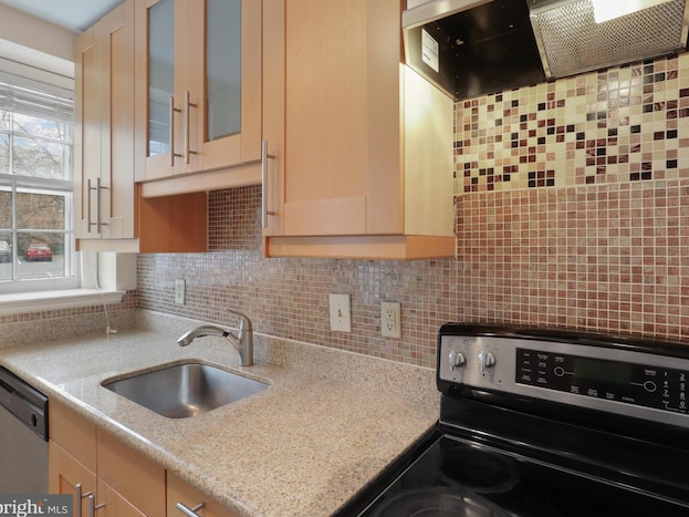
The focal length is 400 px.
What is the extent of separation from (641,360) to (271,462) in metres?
0.79

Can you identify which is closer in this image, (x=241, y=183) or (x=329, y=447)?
(x=329, y=447)

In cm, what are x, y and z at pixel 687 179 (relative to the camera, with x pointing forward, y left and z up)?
(85, -73, 17)

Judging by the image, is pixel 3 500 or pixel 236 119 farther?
pixel 3 500

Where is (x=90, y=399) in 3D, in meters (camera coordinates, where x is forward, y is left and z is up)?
(1.19, 0.76, -0.42)

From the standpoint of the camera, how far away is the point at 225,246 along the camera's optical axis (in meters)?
1.75

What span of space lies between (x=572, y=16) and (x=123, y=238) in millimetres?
1657

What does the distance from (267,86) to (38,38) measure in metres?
1.54

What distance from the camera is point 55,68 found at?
202 centimetres

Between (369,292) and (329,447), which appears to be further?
(369,292)

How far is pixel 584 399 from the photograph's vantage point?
862 mm

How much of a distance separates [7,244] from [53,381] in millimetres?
1060

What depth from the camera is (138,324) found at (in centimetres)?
219

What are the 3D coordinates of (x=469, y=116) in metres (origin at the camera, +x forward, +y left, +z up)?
(1.11, -0.35, 0.39)

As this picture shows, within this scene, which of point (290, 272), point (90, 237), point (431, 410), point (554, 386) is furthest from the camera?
point (90, 237)

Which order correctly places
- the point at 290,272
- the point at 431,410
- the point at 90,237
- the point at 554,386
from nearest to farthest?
the point at 554,386, the point at 431,410, the point at 290,272, the point at 90,237

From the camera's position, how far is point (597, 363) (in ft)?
2.80

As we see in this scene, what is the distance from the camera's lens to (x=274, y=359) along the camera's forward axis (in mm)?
1536

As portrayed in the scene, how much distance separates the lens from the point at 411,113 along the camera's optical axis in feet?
2.99

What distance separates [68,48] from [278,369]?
6.16 ft

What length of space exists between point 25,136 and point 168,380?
59.6 inches

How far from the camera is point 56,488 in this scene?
1.35 metres

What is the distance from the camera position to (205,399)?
5.21 feet
